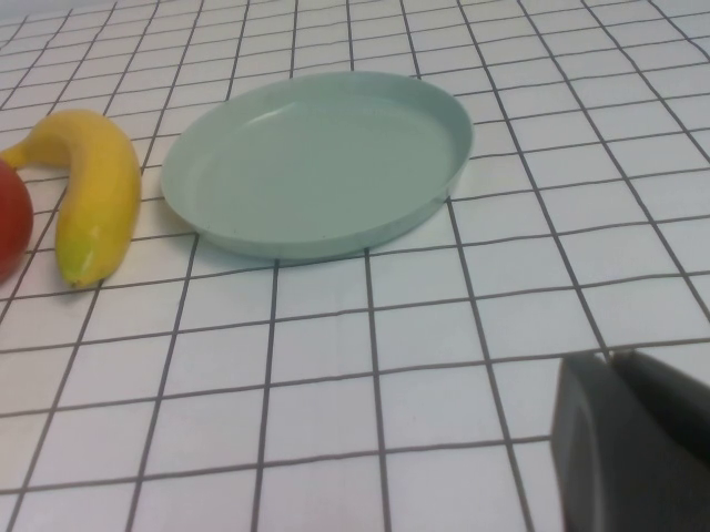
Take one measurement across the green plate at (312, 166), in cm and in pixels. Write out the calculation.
Physical span ≈ 17.3 cm
Edges: (162, 187), (471, 145)
Apparent span = sqrt((471 - 162)^2 + (187 - 145)^2) = 312 px
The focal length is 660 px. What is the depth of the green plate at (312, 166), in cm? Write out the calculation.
Depth = focal length * physical span / apparent span = 660 * 17.3 / 312 = 36.6 cm
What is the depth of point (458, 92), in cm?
43.8
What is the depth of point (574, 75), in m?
0.433
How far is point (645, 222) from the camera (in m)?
0.323
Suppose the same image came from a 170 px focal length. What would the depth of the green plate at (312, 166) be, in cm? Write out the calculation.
Depth = focal length * physical span / apparent span = 170 * 17.3 / 312 = 9.4 cm
